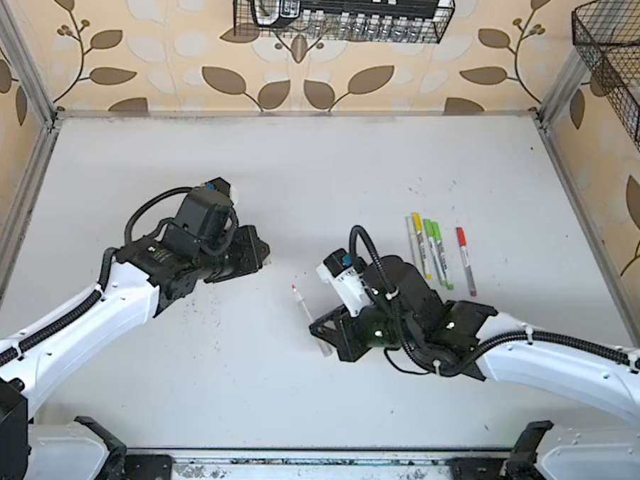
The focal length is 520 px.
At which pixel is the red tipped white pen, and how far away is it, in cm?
(465, 256), 98.3 cm
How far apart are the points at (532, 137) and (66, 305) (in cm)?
108.1
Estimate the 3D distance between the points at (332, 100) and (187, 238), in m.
0.712
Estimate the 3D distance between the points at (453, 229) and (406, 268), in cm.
43.1
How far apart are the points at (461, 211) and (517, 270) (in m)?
0.153
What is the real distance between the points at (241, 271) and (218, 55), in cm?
57.7
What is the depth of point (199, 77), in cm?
120.3
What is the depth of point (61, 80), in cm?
122.8
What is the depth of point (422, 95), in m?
1.235
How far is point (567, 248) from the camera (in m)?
1.009
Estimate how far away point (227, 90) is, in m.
1.236
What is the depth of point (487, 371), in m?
0.584
